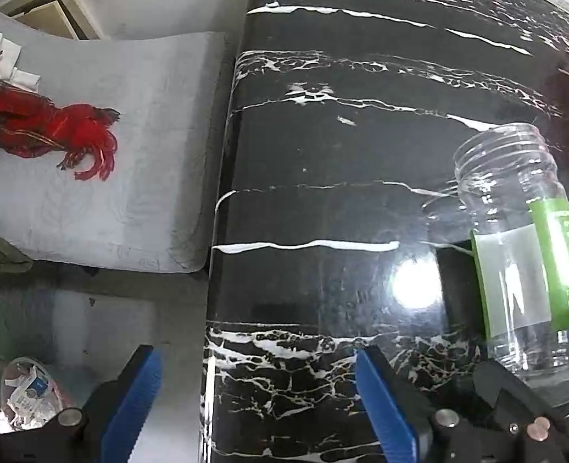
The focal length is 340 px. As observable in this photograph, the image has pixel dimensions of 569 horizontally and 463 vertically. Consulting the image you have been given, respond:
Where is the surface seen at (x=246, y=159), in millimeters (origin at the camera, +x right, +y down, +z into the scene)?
(-21, -42, 192)

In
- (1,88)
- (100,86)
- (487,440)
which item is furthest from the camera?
(100,86)

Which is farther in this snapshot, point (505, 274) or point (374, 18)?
point (374, 18)

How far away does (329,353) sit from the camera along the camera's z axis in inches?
6.33

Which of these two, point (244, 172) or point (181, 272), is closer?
point (244, 172)

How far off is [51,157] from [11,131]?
0.102 m

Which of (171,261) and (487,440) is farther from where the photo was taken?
(171,261)

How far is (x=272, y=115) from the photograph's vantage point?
19.9 centimetres

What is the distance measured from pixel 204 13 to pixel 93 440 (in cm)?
79.8

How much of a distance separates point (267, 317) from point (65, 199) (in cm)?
50.7

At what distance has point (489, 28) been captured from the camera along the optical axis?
8.98 inches

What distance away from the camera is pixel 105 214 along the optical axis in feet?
1.643

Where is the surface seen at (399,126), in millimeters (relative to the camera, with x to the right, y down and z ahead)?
(72, -66, 196)

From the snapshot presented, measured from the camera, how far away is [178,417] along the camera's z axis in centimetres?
86.7

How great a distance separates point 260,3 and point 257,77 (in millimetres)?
90

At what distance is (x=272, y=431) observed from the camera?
0.150 metres

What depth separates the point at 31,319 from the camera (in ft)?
2.518

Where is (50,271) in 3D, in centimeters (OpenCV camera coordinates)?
(-75.5, 11.7, 89.8)

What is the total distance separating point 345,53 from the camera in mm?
214

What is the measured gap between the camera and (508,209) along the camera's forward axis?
0.429ft

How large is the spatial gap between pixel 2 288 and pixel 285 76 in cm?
90.0

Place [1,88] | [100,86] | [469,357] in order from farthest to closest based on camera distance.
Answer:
[100,86]
[1,88]
[469,357]

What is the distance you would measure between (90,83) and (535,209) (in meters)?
0.739
